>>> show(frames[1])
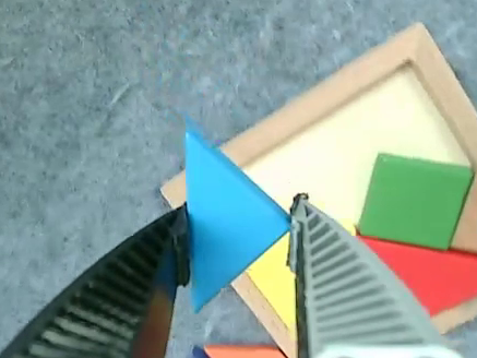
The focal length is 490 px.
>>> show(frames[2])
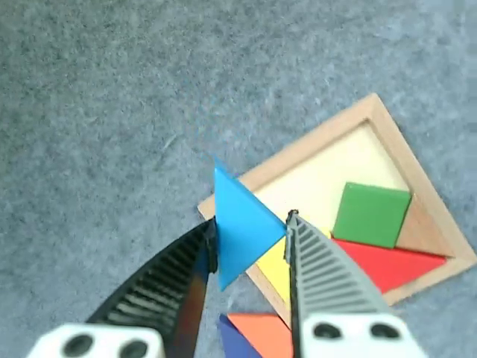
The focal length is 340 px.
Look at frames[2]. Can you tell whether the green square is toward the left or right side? Right.
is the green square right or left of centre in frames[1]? Right.
